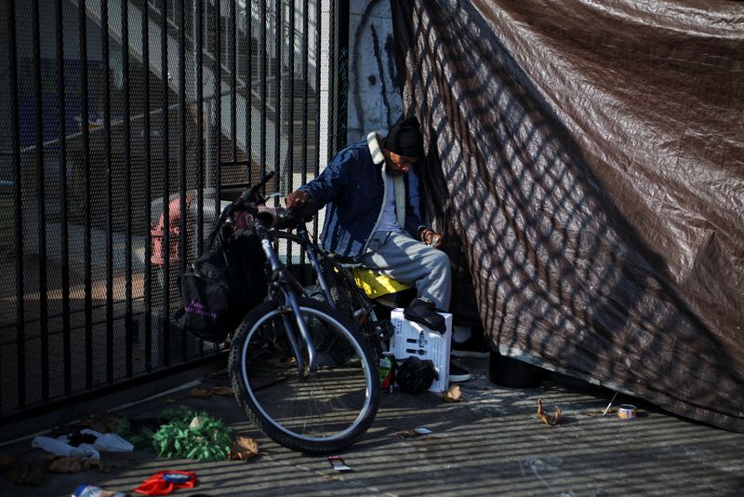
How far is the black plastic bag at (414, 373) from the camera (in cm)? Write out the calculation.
Endpoints: (395, 375), (438, 375)
Real size ≈ 27.9 cm
Size in pixels = 438 - 395 = 43 px
Focal length ≈ 840 px
Distance from the camera = focal length * real size / size in pixels = 840 * 27.9 / 43 = 545.0 cm
